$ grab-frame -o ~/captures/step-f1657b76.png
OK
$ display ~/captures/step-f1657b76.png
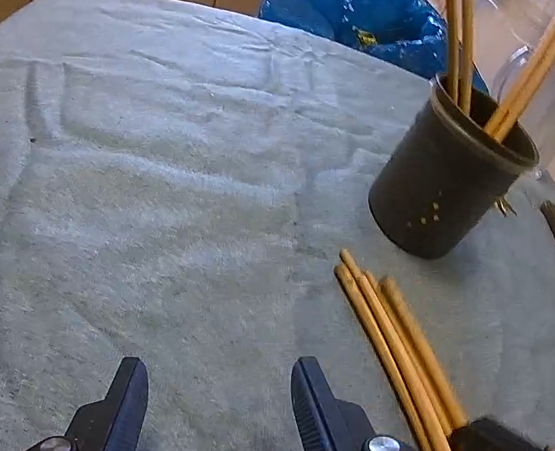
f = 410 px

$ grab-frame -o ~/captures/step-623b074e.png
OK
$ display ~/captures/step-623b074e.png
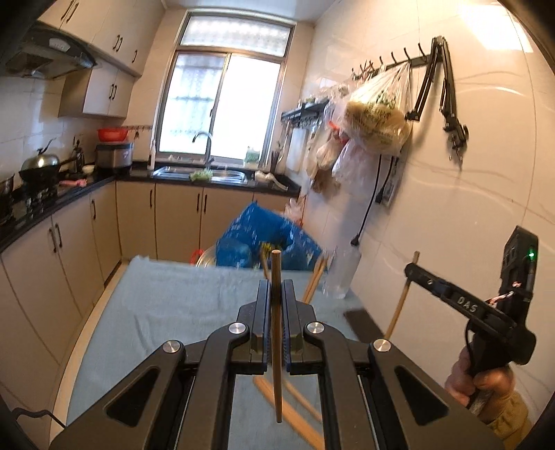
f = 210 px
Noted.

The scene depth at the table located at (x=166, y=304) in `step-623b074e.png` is 441 mm.
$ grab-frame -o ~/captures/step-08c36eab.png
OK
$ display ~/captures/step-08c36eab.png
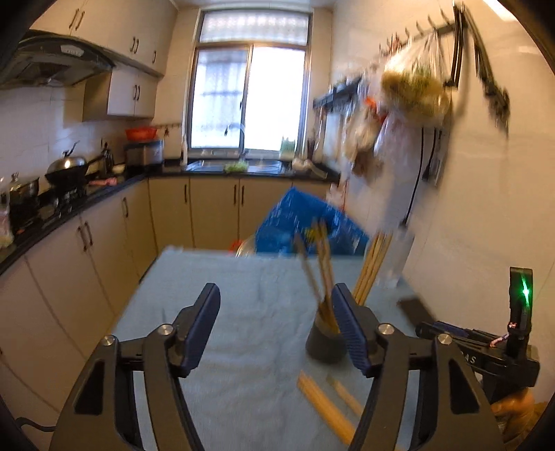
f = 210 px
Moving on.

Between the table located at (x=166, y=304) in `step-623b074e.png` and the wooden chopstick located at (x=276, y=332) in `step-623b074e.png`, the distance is 435 mm.
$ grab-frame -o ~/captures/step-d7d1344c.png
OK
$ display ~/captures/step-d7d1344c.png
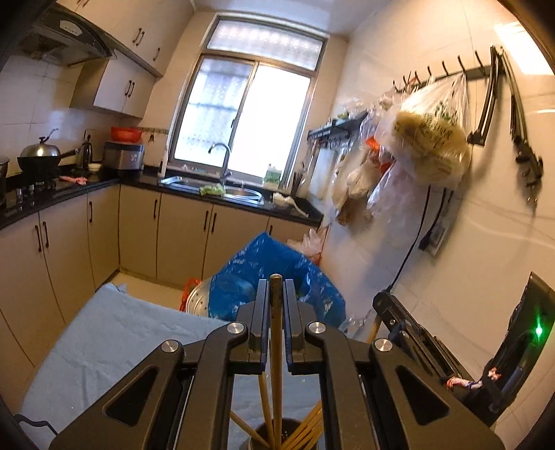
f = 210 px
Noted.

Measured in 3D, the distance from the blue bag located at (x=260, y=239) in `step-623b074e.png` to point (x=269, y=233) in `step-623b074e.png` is 44 mm.
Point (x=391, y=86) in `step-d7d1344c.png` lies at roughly 756 mm from the camera.
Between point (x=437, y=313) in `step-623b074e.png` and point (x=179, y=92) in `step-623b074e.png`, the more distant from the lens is point (x=179, y=92) in `step-623b074e.png`.
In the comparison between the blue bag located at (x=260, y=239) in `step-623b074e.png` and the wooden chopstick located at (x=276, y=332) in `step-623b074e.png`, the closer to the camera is the wooden chopstick.
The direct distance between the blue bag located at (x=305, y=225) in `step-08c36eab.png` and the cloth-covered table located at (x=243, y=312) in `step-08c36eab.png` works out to 554 mm.
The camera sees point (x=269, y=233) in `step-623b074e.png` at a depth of 960 mm.
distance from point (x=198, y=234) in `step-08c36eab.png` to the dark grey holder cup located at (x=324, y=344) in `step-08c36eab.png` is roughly 1485 mm
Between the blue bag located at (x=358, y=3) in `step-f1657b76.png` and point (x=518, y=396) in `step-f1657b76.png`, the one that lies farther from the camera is the blue bag located at (x=358, y=3) in `step-f1657b76.png`.
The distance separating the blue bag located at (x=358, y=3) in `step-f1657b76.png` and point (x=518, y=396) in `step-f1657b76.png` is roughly 726 mm.
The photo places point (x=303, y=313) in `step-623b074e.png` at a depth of 90 mm.
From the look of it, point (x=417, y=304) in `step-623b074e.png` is 507 mm from the camera.
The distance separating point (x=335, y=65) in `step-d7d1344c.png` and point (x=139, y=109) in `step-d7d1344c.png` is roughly 1868 mm.
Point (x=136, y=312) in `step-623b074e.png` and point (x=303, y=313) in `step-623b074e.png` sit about 470 mm from each other.
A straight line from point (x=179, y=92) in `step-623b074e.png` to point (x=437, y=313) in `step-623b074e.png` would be 2454 mm long.
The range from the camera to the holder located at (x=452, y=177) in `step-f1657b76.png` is 227 mm.
